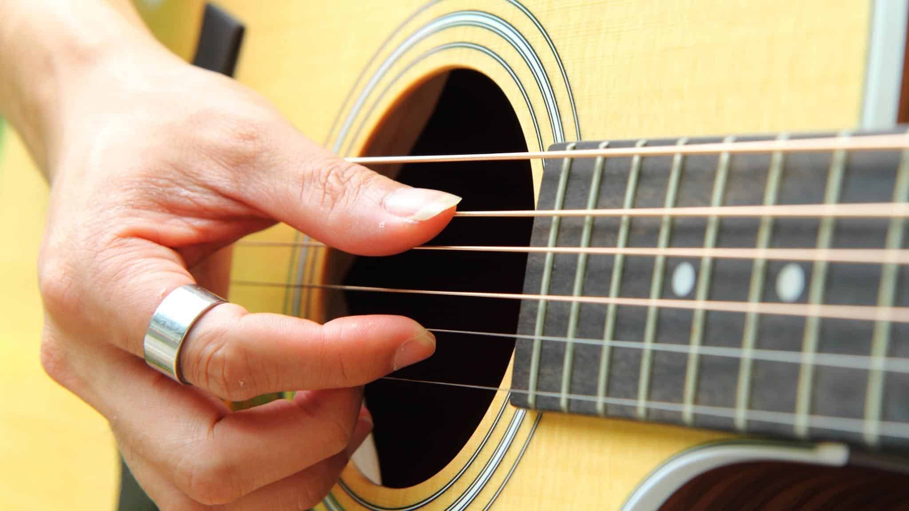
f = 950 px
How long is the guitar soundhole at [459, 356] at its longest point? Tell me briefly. Around 10.5 cm long.
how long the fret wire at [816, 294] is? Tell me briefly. It measures roughly 4.7 cm.
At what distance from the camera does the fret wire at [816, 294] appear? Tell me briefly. Roughly 14.5 cm.
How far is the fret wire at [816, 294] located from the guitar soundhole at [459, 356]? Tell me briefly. Just about 10.5 cm.
